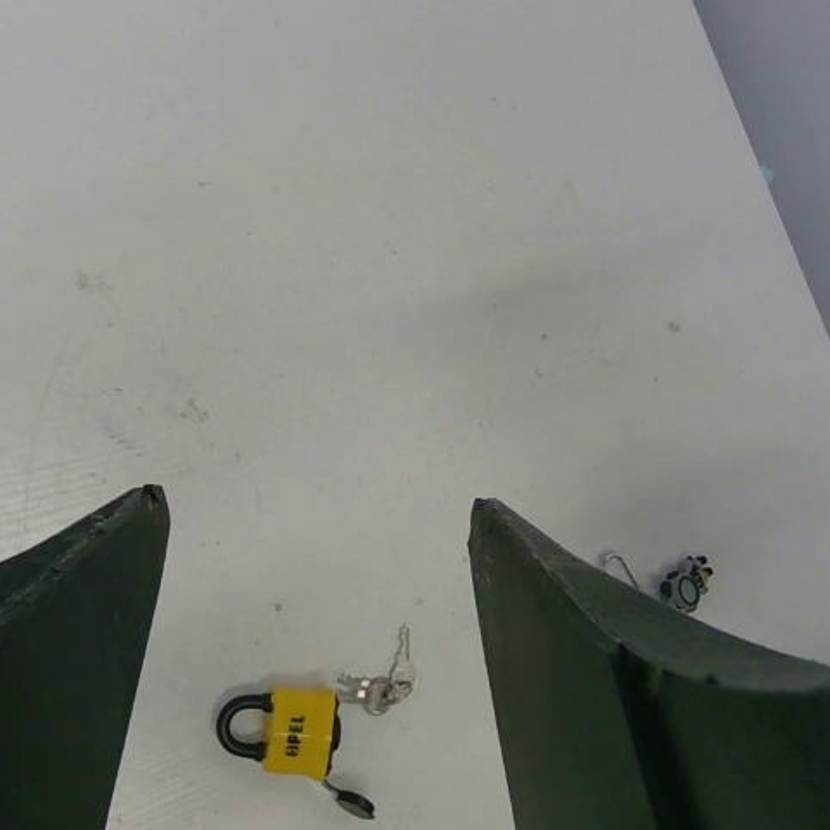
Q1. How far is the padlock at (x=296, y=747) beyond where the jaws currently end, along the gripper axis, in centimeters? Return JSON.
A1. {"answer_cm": 4.0}

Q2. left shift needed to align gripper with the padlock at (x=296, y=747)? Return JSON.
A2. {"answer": true}

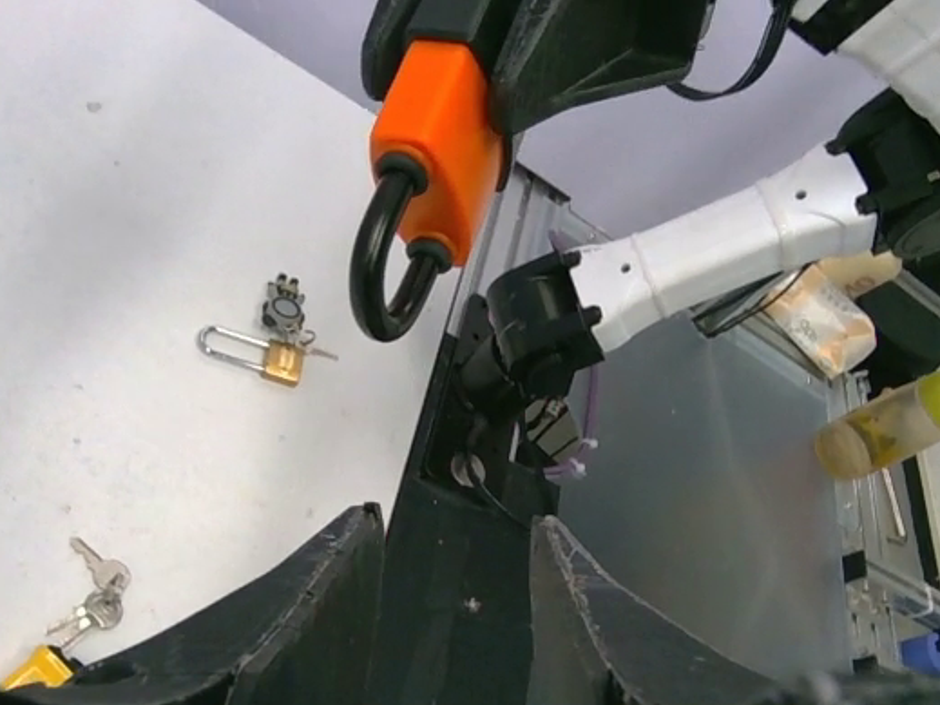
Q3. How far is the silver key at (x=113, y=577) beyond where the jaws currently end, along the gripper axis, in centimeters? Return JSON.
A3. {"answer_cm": 13.9}

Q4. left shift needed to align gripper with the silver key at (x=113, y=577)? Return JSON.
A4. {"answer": true}

